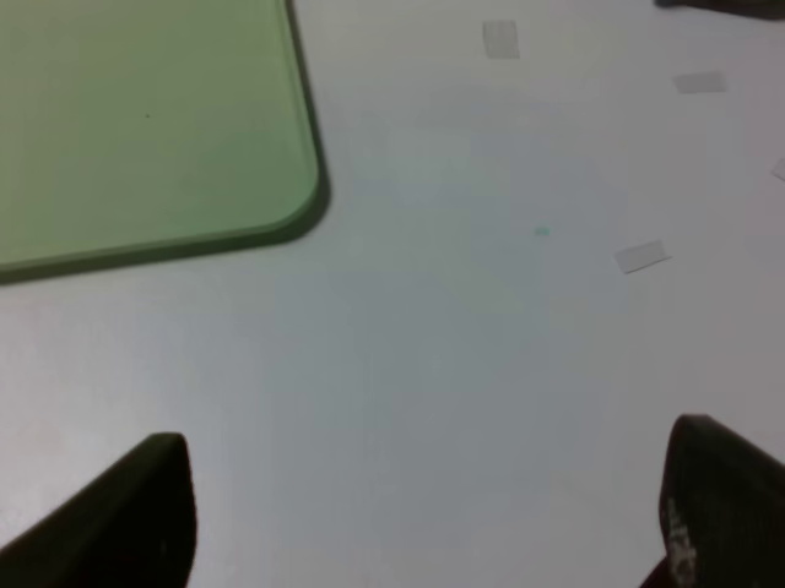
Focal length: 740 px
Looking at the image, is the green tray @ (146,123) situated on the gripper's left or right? Left, judging by the image.
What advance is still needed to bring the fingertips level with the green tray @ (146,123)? About 0.243m.
